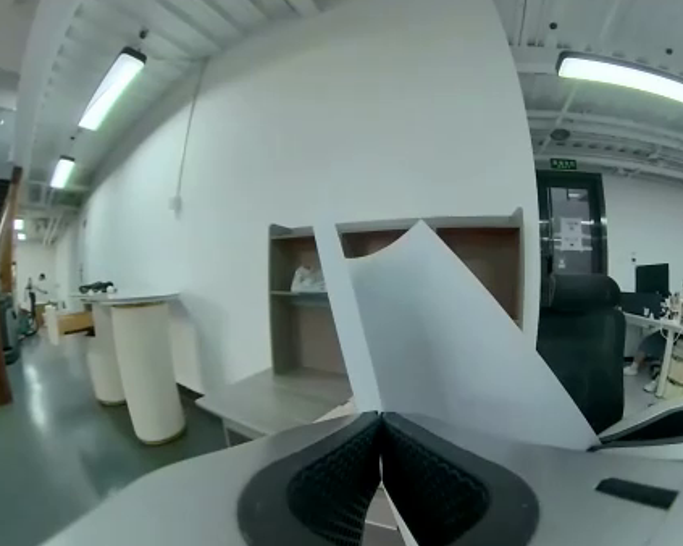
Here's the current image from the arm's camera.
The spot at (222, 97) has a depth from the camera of 141.4 centimeters.
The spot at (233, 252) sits 125.7 centimeters from the camera.
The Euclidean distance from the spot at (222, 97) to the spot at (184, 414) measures 202.4 centimeters.
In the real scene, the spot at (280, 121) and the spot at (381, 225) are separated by 86.0 centimeters, point to point.
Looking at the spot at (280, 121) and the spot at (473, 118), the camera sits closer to the spot at (473, 118).
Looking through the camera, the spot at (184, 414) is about 126.0 centimeters away.
